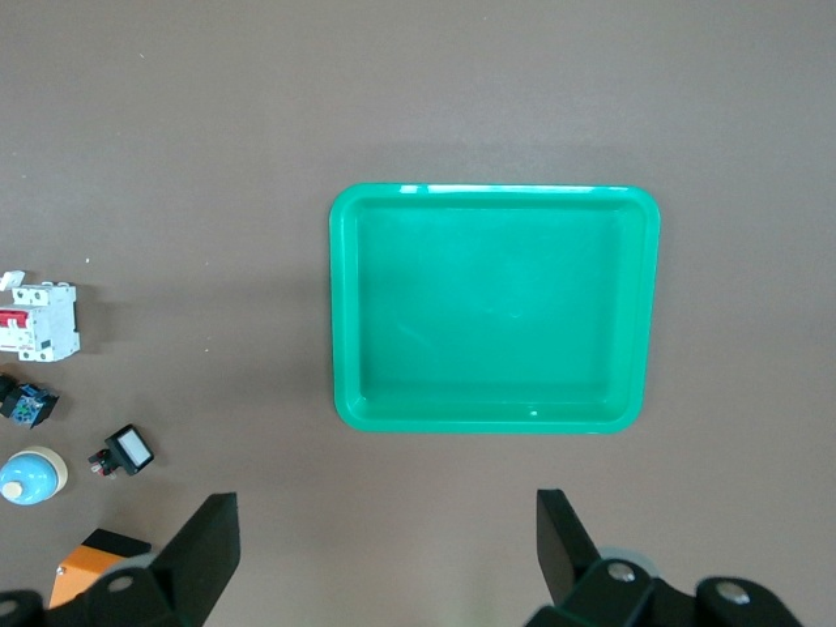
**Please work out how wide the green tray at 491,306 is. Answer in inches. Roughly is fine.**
Probably around 13 inches.

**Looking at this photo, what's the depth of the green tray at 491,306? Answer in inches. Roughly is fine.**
Close to 22 inches.

